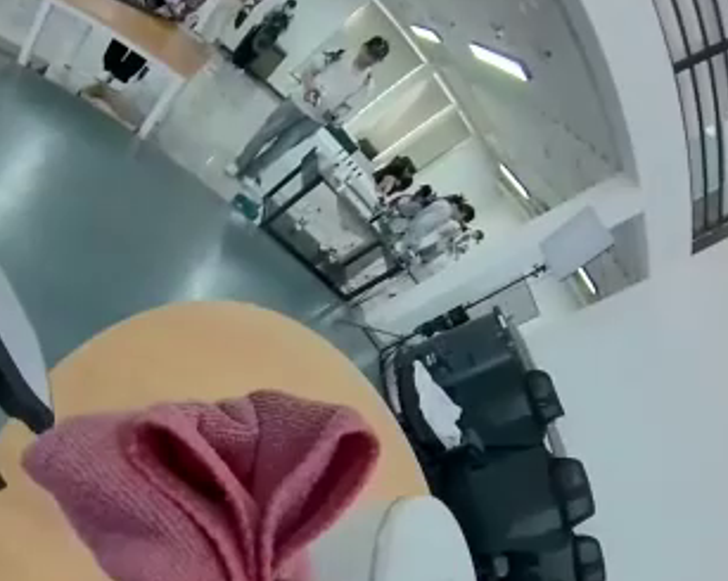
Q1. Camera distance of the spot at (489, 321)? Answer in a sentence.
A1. That's 9.4 feet.

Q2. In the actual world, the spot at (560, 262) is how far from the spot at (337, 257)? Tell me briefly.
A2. About 5.7 feet.

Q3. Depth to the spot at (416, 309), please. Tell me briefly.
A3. Around 10.4 feet.

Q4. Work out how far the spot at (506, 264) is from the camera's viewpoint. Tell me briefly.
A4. 9.8 feet, roughly.

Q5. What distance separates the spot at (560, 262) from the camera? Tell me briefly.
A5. About 7.5 feet from the camera.

